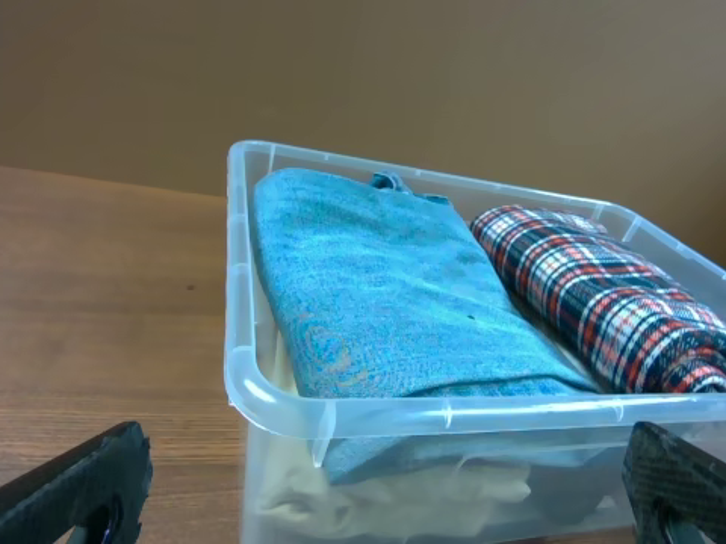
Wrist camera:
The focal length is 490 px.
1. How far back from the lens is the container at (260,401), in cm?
Around 15.5 cm.
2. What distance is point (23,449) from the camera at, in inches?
Around 10.7 in.
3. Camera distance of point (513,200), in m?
Around 0.442 m.
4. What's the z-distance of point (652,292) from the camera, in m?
Around 0.303 m.
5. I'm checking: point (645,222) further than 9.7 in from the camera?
Yep.
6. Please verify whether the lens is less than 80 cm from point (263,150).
Yep.
